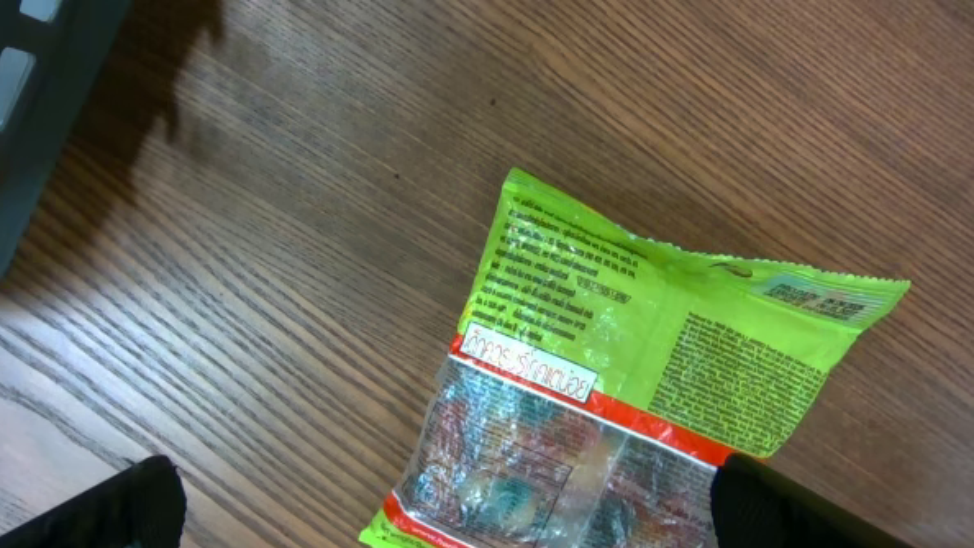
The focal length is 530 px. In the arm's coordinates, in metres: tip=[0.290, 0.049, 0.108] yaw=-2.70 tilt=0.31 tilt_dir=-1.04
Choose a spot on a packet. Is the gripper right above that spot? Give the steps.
Packet: at (643, 351)
Spot straight below the gripper: (458, 347)
Error right in the picture ~ 0.066 m
Error up in the picture ~ 0.001 m
Picture right, in the arm's axes = (cos(yaw), sin(yaw)) = (cos(-2.70), sin(-2.70)) = (-0.904, -0.427)
Picture up, in the arm's axes = (-sin(yaw), cos(yaw)) = (0.427, -0.904)
Move = error right * picture right + error up * picture up = 0.066 * (-0.904, -0.427) + 0.001 * (0.427, -0.904) = (-0.059, -0.029) m
Goal = tip + move = (0.290, 0.049) + (-0.059, -0.029) = (0.231, 0.020) m
Length of the move = sqrt((-0.059)**2 + (-0.029)**2) = 0.066 m
Lined up (within 0.02 m)? 0.066 >= 0.02, so no
